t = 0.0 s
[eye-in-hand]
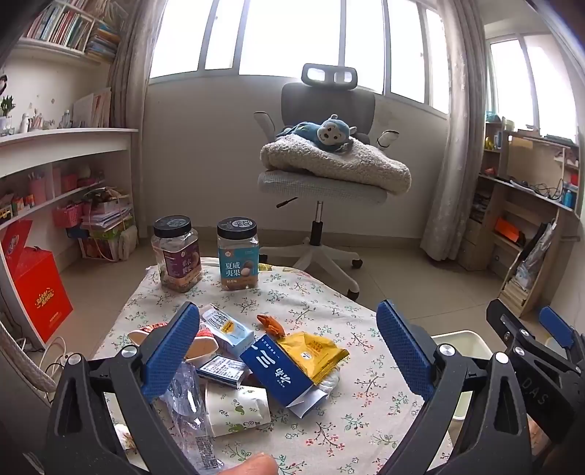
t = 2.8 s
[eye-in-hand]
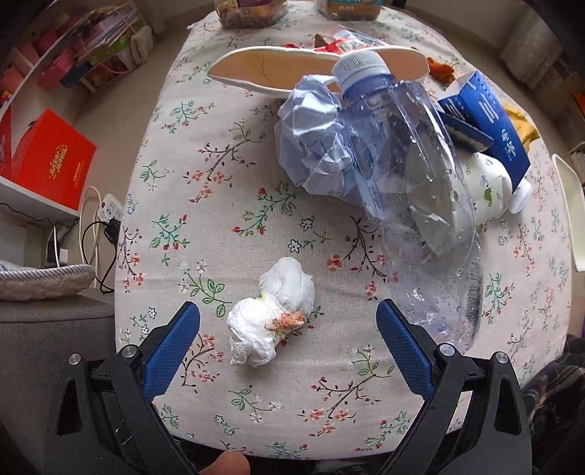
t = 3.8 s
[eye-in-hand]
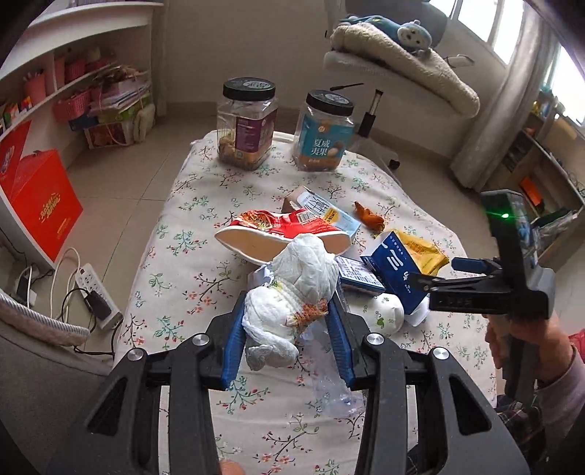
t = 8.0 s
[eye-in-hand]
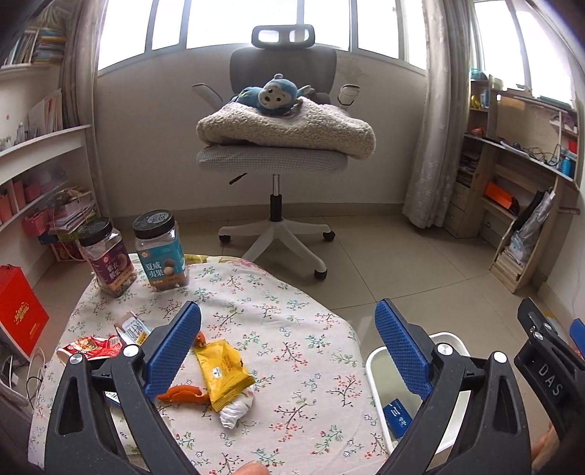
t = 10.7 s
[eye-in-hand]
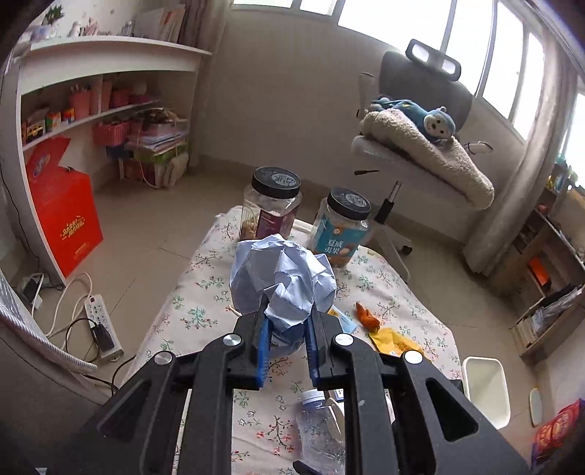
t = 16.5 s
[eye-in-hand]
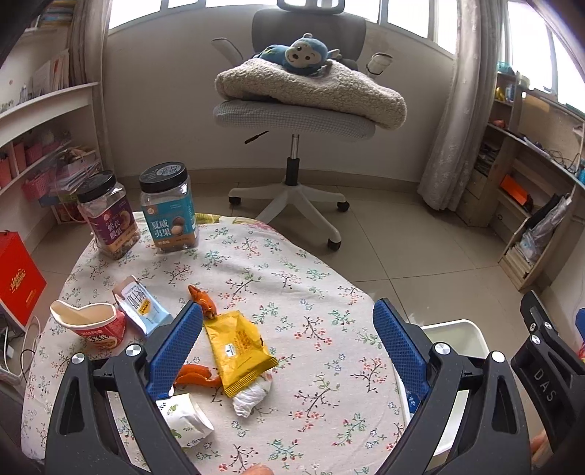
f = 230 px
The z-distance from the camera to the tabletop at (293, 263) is 45.7 cm.
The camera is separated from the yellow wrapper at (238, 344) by 27.1 cm.
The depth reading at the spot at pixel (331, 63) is 50.9 cm.
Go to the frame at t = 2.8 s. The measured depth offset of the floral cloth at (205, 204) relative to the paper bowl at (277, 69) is 6.2 cm.
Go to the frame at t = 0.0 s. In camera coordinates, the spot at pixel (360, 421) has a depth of 21.4 cm.
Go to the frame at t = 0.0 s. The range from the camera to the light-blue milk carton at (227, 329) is 32.7 cm.
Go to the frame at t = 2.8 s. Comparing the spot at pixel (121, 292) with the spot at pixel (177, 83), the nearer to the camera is the spot at pixel (121, 292).
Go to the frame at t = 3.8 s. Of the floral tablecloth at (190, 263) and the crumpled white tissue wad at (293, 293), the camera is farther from the floral tablecloth.
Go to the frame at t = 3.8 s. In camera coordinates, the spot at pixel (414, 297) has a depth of 26.3 cm.
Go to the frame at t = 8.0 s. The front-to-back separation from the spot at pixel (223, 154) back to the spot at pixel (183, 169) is 54.6 cm.
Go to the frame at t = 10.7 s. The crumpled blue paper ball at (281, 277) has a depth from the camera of 11.0 cm.
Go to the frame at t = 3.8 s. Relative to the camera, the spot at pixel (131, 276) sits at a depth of 50.4 cm.
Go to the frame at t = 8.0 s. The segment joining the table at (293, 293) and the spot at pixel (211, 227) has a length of 88.2 cm.
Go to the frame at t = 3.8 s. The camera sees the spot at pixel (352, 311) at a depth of 22.7 cm.
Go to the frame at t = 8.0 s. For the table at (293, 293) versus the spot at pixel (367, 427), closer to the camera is the spot at pixel (367, 427).
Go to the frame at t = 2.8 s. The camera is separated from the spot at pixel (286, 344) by 14.1 cm.
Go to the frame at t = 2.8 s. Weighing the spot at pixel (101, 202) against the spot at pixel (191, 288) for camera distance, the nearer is the spot at pixel (191, 288).
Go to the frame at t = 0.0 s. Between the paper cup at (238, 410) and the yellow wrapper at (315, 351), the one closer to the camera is the paper cup.
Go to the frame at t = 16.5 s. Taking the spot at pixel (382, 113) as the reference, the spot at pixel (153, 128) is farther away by 47.7 cm.
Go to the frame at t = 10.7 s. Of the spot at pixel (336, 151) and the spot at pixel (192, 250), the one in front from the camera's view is the spot at pixel (192, 250).
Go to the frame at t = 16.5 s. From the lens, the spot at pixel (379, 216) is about 110.3 cm away.
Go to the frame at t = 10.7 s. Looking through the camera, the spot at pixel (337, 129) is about 111.8 cm away.
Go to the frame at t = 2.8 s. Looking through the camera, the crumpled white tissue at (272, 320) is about 12.3 cm away.
